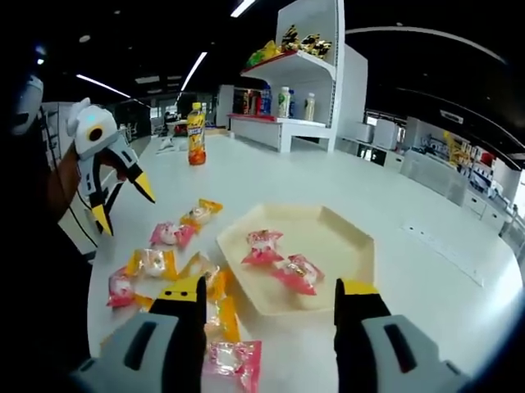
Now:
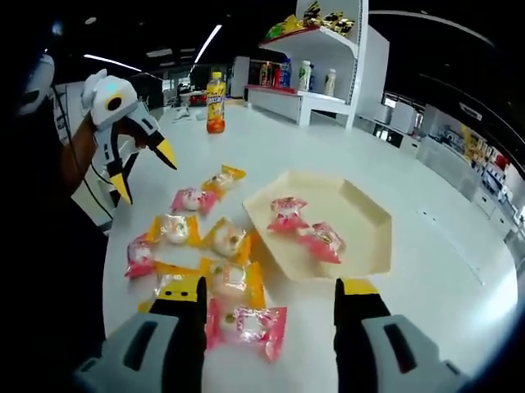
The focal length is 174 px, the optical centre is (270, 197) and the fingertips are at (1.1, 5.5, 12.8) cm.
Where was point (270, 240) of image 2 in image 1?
[243, 274]
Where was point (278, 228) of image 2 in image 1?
[253, 261]
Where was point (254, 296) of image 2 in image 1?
[228, 331]
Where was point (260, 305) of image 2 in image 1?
[234, 339]
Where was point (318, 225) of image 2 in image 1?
[293, 257]
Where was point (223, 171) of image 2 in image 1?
[200, 205]
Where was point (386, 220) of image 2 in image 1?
[368, 243]
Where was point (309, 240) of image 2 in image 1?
[282, 274]
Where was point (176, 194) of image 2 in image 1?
[155, 228]
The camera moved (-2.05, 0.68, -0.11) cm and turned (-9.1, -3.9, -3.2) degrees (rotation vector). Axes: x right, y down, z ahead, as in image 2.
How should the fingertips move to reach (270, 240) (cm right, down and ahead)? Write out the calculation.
In image 1: (243, 274)
Lens distortion: too large to triangulate
Depth by eye ≈ 20.3 cm
Right of the camera ≈ 0.0 cm
Down from the camera ≈ 5.2 cm
From the fingertips = (right, down, depth) - fingertips = (0.0, 5.2, 20.3) - (1.1, 5.5, 12.8) = (-1.1, -0.3, 7.5) cm
If I closed now, would that point be between the fingertips? no
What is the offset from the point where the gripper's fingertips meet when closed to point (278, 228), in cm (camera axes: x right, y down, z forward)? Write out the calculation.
In image 1: (253, 261)
Lens distortion: too large to triangulate
Depth by eye ≈ 20.7 cm
Right of the camera = (x - centre x) · depth / focal length = (278 - 270) · 20.7 / 174 = 1.0 cm
Down from the camera = (y - centre y) · depth / focal length = (228 - 197) · 20.7 / 174 = 3.7 cm
From the fingertips = (right, down, depth) - fingertips = (1.0, 3.7, 20.7) - (1.1, 5.5, 12.8) = (-0.1, -1.8, 7.9) cm
If I closed now, would that point be between the fingertips? no
